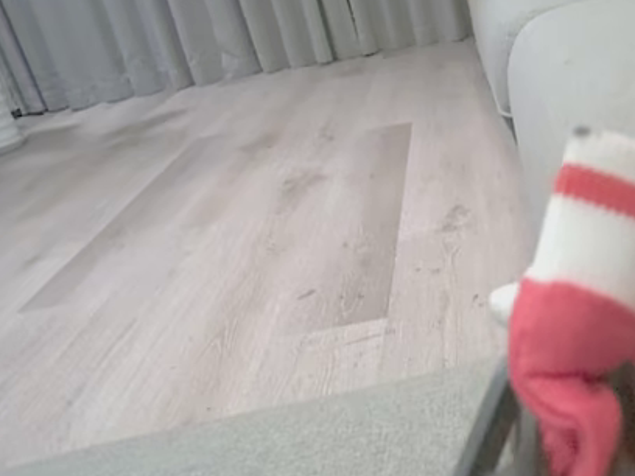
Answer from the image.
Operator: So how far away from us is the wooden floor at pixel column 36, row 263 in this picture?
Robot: 187.6 cm, roughly.
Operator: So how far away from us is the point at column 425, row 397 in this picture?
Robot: 32.5 cm, roughly.
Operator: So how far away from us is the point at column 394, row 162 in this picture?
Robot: 193.4 cm, roughly.
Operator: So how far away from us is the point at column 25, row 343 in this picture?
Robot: 149.3 cm, roughly.
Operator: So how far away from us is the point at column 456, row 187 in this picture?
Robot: 167.3 cm, roughly.
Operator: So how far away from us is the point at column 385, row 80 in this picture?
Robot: 293.2 cm, roughly.
